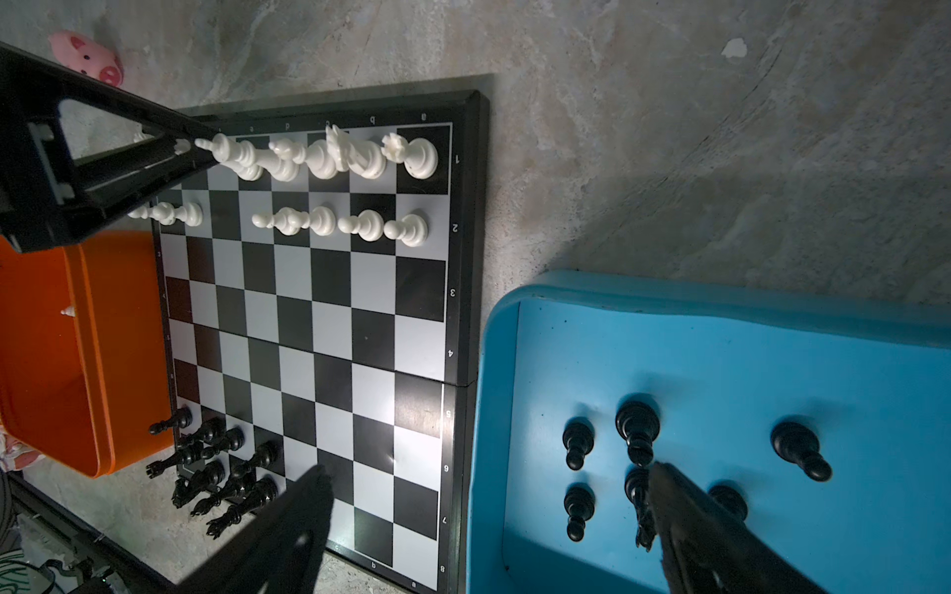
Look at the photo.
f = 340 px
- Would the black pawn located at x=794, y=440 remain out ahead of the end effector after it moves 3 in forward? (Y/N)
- N
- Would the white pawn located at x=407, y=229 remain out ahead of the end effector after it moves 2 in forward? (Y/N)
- Y
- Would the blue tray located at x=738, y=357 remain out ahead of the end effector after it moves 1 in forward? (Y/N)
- Y
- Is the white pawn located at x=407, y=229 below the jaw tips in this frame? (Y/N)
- N.
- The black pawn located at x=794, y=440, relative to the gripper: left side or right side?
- Right, that's it.
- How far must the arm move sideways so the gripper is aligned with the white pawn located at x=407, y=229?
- Roughly 39 mm left.
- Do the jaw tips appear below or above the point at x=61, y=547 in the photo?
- The jaw tips appear above the point at x=61, y=547 in the photo.
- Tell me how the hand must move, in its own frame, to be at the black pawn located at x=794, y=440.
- Shift 127 mm right, 25 mm down and 34 mm forward.
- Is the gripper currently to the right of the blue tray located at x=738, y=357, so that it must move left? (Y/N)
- N
